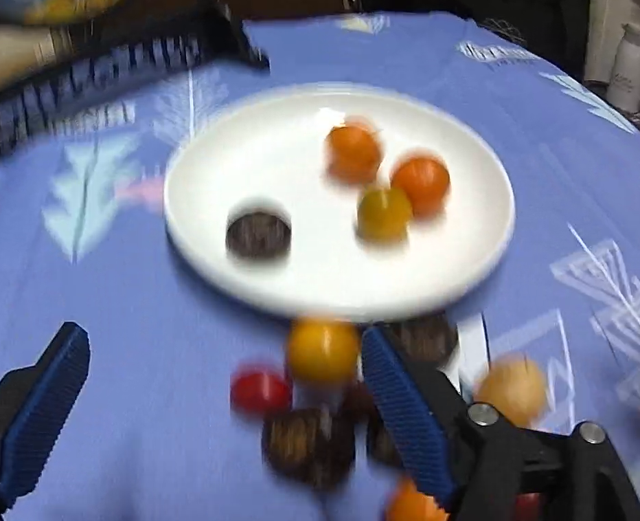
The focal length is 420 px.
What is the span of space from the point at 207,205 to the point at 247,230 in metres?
0.056

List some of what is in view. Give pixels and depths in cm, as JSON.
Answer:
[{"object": "dark brown fruit", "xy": [259, 236], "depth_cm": 25.6}, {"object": "black stand", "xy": [104, 75], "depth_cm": 42.0}, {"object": "yellow fruit", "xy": [383, 213], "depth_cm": 26.5}, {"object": "white plate", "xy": [286, 277], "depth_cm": 26.3}]

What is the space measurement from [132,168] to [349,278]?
22.9 centimetres

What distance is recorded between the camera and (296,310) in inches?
8.48

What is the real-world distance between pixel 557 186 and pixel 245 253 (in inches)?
11.22

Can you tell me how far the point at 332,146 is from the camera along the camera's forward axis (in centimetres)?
31.8

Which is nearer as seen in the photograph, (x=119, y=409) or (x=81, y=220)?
(x=119, y=409)

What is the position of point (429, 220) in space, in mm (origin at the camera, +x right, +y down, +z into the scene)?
(81, -27, 301)

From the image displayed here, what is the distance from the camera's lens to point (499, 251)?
0.797 feet

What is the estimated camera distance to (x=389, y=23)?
63.6 cm

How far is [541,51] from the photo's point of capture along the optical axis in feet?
4.051

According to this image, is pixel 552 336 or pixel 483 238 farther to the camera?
pixel 483 238

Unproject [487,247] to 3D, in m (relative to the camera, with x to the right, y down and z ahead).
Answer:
(0.109, -0.006, 0.257)

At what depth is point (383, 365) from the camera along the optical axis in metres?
0.108

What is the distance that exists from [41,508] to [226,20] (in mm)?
548

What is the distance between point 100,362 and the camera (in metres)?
0.222

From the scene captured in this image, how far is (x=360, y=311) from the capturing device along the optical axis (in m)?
0.214
